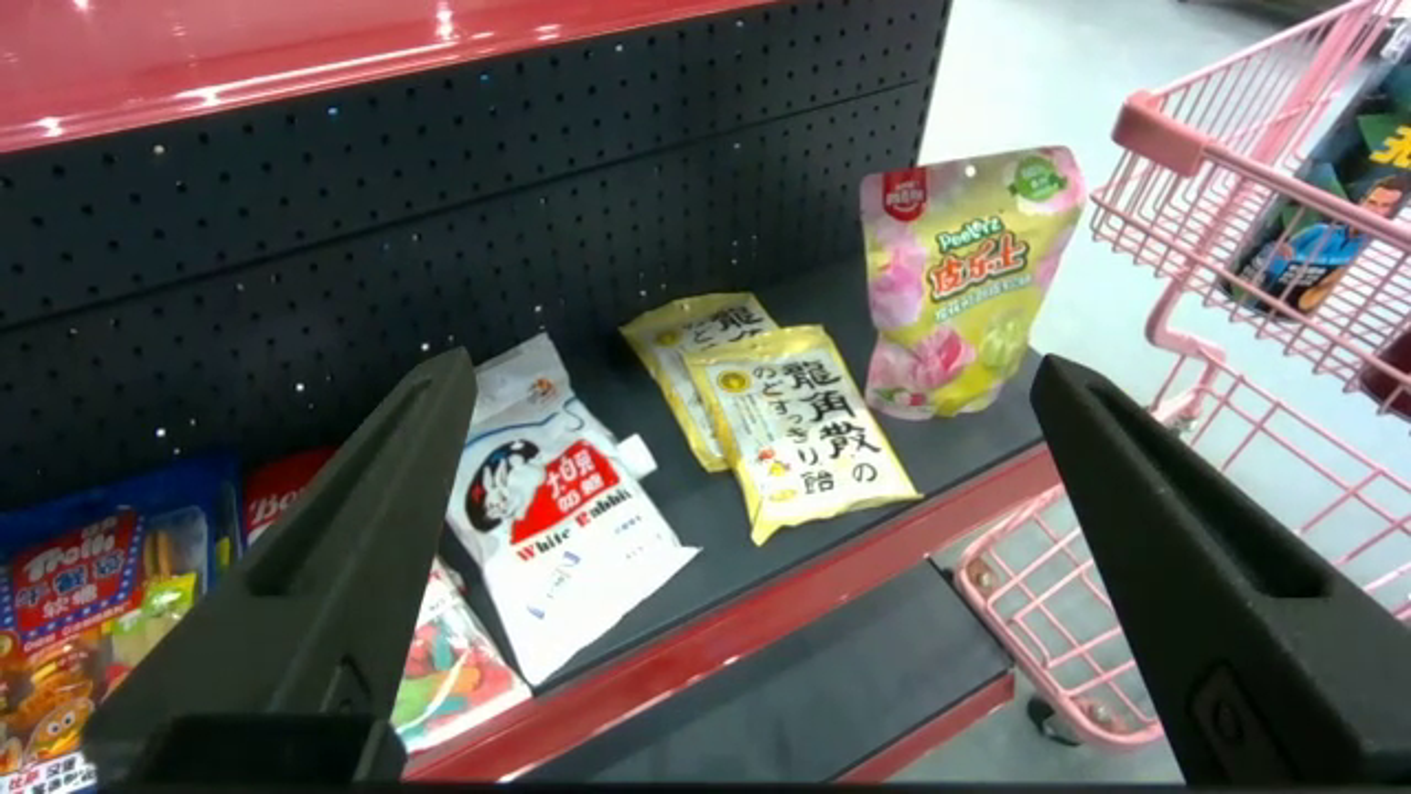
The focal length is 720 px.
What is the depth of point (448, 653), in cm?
43.6
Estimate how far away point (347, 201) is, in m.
0.485
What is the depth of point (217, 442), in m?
0.544
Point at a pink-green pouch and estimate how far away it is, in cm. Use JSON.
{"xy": [968, 279], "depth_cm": 52.4}
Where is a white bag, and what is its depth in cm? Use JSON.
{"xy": [541, 497], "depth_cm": 48.8}
